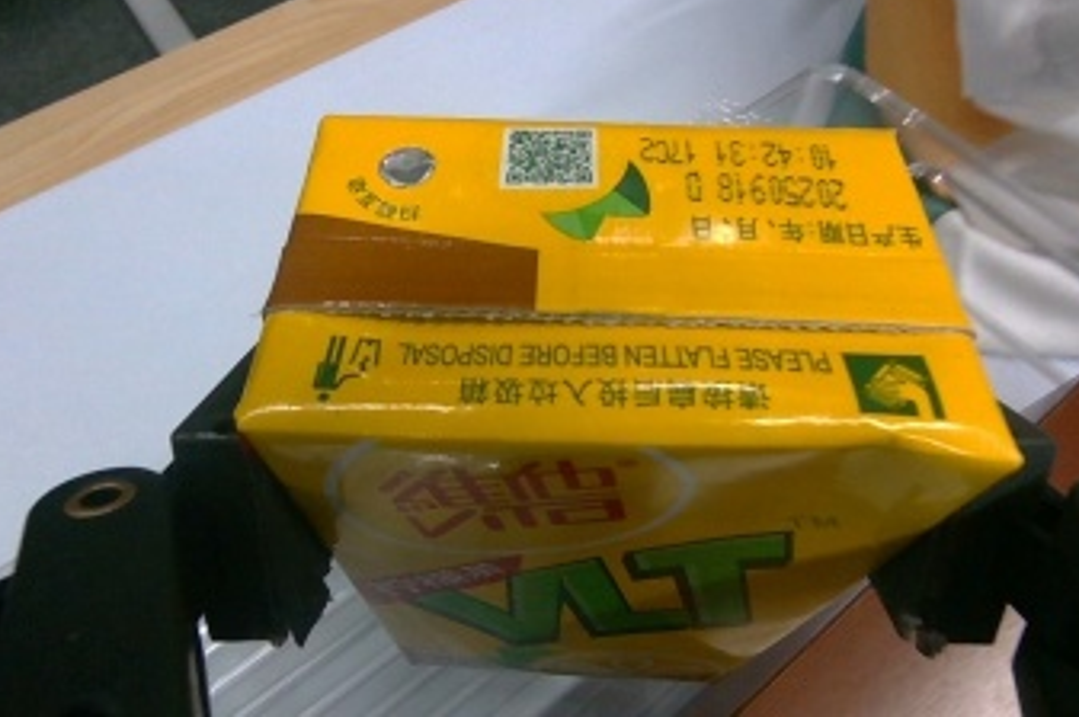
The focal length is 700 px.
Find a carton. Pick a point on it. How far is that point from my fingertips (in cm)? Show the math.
Where the fingertips would meet: pixel (574, 345), depth: about 11.2 cm
Carton: pixel (619, 404), depth: about 6.4 cm
Ahead = object depth - fingertip depth = 6.4 - 11.2 = -4.8 cm
Right of the fingertips: about 0.0 cm
Down from the fingertips: about 0.5 cm
Total distance = sqrt(ahead^2 + right^2 + down^2) = sqrt((-4.8)^2 + 0.0^2 + 0.5^2) = 4.8 cm
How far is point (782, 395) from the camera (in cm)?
6.4
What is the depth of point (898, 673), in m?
0.132
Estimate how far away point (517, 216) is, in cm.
7.5
